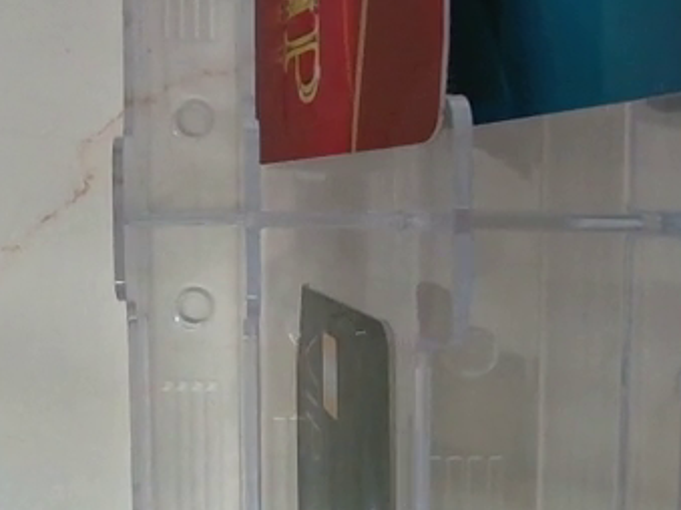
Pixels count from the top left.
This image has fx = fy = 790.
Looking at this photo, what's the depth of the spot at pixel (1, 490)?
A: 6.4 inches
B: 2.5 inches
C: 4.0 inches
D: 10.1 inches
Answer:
A
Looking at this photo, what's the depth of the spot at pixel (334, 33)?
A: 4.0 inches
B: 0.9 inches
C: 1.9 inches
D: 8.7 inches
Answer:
A
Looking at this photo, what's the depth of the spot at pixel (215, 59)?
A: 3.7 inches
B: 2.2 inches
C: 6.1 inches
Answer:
C
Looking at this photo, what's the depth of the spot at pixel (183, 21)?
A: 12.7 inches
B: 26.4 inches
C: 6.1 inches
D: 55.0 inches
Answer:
C
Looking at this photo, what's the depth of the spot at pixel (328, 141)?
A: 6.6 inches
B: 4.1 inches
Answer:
B
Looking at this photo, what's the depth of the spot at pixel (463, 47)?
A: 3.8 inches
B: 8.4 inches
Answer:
A
